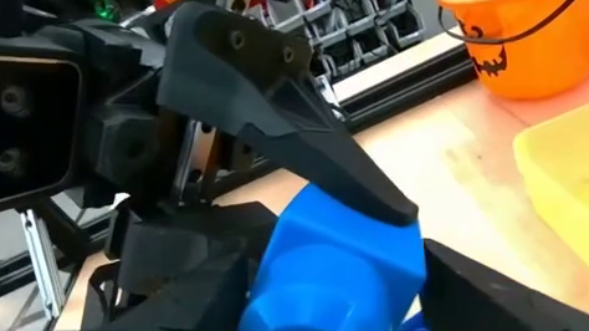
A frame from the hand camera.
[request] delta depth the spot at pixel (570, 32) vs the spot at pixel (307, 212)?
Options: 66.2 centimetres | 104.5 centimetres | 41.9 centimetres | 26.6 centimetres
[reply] 26.6 centimetres
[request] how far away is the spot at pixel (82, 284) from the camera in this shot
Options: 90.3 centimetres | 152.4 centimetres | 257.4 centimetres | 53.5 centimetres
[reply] 53.5 centimetres
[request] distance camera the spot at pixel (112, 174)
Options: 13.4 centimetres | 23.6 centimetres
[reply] 13.4 centimetres
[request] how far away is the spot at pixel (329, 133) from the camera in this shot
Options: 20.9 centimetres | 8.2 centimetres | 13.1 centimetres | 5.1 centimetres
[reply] 13.1 centimetres
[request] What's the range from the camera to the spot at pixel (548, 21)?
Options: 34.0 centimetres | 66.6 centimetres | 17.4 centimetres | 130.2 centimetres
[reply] 34.0 centimetres
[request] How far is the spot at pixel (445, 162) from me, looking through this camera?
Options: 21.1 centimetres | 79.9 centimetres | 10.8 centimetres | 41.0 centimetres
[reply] 41.0 centimetres
